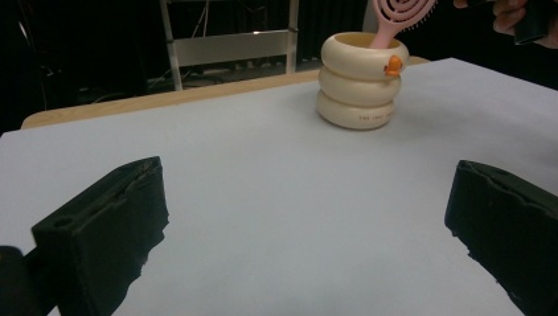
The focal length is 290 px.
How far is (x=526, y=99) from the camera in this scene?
1.501 feet

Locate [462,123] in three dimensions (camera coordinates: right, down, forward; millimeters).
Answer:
(249, -47, 387)

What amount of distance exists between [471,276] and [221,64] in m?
2.284

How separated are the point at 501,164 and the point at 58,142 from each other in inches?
19.52

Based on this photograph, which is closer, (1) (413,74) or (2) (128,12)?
(1) (413,74)

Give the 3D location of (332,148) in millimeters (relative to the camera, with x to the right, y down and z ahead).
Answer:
(61, -11, 329)

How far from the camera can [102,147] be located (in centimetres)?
31.7

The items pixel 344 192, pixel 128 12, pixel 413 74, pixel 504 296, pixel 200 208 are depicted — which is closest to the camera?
pixel 504 296

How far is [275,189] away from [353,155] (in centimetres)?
10.4

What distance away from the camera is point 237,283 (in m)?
0.193

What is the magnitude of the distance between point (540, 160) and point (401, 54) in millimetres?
198

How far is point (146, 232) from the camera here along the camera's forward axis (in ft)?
0.258

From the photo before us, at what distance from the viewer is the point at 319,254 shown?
213 mm

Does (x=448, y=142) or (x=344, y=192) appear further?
(x=448, y=142)

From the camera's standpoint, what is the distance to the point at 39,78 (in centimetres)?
115.3

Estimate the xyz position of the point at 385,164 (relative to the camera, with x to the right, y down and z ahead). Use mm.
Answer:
(114, 7, 306)

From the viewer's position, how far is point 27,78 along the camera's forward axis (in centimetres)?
110.7

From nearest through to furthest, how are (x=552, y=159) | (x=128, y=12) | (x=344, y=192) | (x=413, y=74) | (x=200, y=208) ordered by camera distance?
(x=200, y=208)
(x=344, y=192)
(x=552, y=159)
(x=413, y=74)
(x=128, y=12)

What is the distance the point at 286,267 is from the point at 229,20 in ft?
6.317

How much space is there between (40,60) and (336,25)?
2006 mm

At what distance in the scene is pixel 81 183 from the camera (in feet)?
0.880

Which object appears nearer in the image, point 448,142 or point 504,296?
point 504,296

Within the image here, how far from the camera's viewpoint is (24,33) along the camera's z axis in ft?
3.560
